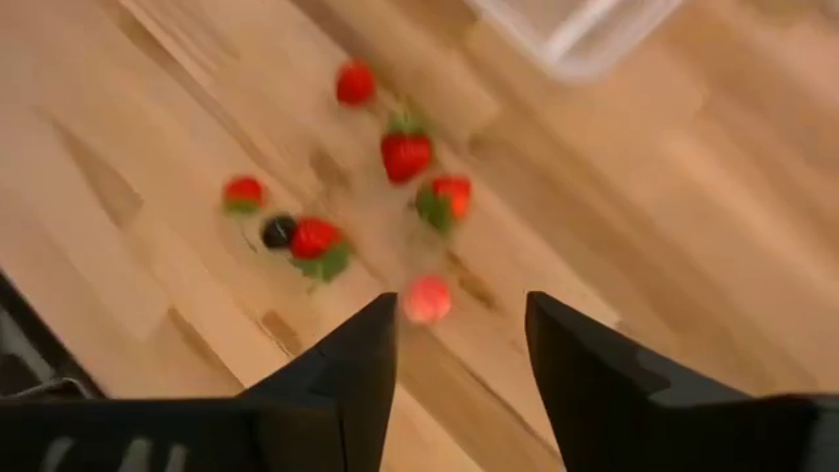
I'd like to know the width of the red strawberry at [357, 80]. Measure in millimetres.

Roughly 24 mm.

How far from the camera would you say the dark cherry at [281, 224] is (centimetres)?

Roughly 27.9 cm.

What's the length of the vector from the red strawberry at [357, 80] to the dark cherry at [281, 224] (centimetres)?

Roughly 10.5 cm.

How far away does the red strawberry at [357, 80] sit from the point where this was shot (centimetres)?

Roughly 27.0 cm.

